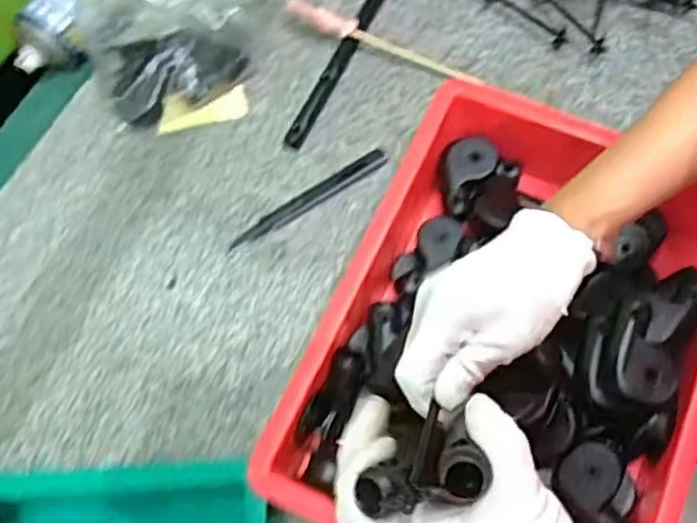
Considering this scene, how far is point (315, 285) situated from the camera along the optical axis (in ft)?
1.99

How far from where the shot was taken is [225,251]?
625 mm

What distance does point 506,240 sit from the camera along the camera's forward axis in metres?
0.39

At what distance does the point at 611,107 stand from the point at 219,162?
1.162 ft

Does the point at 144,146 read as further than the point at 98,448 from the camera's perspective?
Yes

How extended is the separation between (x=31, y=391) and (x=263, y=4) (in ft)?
1.33

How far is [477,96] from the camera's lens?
0.56 meters

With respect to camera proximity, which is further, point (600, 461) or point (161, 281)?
point (161, 281)

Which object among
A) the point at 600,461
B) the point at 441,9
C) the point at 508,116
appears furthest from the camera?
the point at 441,9

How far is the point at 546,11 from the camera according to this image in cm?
65.6

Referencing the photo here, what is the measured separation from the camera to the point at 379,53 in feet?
2.18

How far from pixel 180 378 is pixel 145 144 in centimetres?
21.8

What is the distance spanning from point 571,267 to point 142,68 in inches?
17.13

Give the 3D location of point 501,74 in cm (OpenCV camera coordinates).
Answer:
(14.2, -17.4, 65.1)

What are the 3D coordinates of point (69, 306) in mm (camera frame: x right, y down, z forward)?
(-223, 36, 617)

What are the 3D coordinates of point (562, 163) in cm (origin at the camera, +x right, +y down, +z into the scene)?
(17.3, -7.9, 56.2)

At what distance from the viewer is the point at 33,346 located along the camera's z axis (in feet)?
1.99

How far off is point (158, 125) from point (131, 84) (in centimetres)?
4.1

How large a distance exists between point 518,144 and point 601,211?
21.7cm

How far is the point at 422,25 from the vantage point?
2.247ft

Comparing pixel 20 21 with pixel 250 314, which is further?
pixel 20 21

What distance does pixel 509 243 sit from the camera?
1.280ft

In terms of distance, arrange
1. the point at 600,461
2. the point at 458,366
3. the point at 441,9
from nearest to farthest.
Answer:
1. the point at 458,366
2. the point at 600,461
3. the point at 441,9
